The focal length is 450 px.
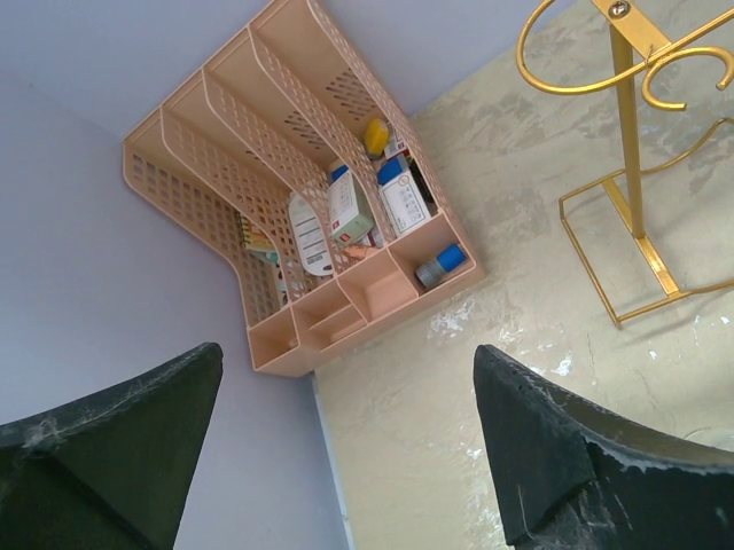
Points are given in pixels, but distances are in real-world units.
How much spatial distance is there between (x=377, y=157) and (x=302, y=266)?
0.212 meters

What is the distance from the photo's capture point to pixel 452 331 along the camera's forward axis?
575mm

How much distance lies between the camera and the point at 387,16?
0.583 m

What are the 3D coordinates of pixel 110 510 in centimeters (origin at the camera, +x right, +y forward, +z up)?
(-5.0, 8.5, -4.5)

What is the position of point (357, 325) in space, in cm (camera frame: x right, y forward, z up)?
(-2.2, 63.0, -6.6)

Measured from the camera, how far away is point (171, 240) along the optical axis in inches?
24.15

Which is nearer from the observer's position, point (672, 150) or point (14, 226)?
point (14, 226)

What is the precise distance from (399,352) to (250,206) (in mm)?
303

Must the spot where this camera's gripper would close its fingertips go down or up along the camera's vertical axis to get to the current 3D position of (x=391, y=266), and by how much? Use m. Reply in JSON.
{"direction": "up", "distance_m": 0.042}

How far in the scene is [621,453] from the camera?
0.209ft

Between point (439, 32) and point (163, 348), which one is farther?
point (439, 32)

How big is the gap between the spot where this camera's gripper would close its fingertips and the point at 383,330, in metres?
0.478

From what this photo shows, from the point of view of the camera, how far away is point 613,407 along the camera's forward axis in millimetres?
459

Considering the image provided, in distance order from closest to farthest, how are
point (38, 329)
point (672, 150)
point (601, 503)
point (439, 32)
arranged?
point (601, 503) < point (38, 329) < point (672, 150) < point (439, 32)

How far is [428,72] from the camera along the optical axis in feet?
2.199

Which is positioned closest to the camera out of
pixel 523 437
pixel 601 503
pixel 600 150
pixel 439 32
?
pixel 601 503

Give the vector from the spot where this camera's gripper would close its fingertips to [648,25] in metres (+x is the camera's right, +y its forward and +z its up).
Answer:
(0.143, 0.067, 0.149)

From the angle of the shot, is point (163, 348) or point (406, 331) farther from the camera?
point (406, 331)

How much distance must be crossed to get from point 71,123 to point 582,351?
0.675 metres

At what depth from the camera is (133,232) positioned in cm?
56.4

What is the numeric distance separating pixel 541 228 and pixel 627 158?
0.222m

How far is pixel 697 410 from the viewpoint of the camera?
42.3 cm

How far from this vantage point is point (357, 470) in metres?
0.587

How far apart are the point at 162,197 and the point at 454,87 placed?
467 millimetres

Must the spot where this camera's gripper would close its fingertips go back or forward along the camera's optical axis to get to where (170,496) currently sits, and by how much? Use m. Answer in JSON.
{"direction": "back", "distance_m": 0.038}

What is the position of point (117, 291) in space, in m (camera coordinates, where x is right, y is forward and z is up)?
(-0.289, 0.502, -0.014)

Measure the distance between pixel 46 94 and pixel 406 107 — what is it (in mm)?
490
